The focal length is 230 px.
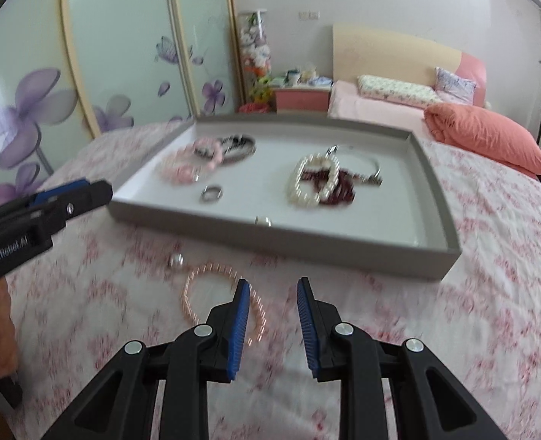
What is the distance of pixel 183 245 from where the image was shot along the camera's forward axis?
189 mm

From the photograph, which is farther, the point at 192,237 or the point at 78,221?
the point at 78,221

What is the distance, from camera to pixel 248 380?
0.364 feet

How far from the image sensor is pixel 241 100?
212.6 cm

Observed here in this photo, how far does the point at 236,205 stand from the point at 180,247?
6.6 centimetres

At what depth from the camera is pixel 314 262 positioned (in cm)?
16.5

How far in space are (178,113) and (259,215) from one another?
1460 mm

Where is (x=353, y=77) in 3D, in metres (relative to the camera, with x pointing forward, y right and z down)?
(1.666, 0.712, -1.243)

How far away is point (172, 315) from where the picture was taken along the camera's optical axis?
0.471 ft

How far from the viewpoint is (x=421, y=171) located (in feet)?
0.71

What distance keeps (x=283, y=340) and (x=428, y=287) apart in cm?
11.2

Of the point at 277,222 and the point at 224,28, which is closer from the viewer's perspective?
the point at 277,222

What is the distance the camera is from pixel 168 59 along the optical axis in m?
1.10

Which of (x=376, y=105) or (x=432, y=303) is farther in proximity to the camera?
(x=376, y=105)

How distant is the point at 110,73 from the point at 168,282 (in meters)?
1.18

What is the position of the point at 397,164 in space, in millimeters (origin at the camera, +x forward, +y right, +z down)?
(253, 156, -70)

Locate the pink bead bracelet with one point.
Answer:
(198,280)

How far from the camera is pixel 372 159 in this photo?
260 millimetres
